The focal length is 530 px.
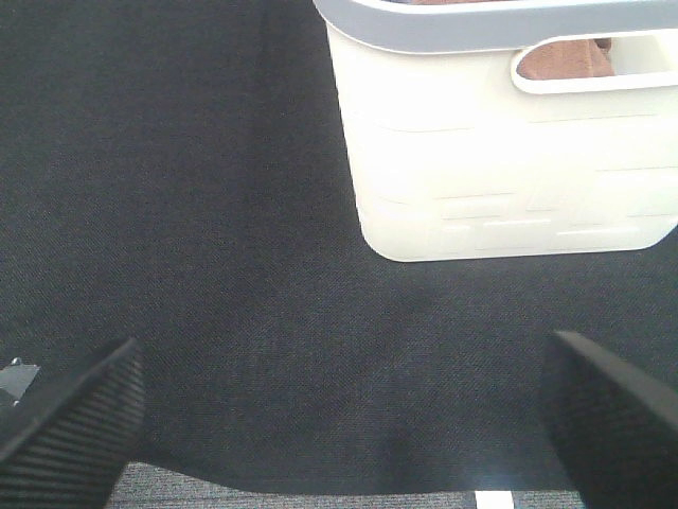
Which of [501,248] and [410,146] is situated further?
[501,248]

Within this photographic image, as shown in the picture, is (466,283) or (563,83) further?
(466,283)

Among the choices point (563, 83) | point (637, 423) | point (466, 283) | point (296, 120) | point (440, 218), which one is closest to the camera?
point (637, 423)

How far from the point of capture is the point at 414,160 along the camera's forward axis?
0.888ft

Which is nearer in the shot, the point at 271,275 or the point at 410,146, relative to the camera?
the point at 410,146

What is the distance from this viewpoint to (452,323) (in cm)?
35.0

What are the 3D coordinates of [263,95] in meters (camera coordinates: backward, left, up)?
(-0.479, 0.069, 0.126)

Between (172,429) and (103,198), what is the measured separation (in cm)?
19.6

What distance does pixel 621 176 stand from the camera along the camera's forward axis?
29.0cm

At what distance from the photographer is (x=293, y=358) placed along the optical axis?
34.1cm

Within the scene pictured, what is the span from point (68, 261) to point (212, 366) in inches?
5.57

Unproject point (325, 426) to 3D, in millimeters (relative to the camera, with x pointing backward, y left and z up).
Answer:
(-317, 8, -113)

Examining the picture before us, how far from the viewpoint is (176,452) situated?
0.312 m

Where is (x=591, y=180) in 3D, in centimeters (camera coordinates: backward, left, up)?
(-29.3, -13.8, 3.0)

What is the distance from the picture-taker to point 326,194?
41.4cm

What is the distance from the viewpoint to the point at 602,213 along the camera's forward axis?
32.5 cm

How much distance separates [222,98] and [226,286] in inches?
7.64

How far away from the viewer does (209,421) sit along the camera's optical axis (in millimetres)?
322

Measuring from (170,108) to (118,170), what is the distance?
7.7 cm

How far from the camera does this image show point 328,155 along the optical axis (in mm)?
437

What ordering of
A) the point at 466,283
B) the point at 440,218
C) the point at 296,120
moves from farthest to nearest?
the point at 296,120 > the point at 466,283 > the point at 440,218

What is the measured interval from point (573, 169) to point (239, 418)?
238mm

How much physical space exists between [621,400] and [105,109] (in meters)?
0.485
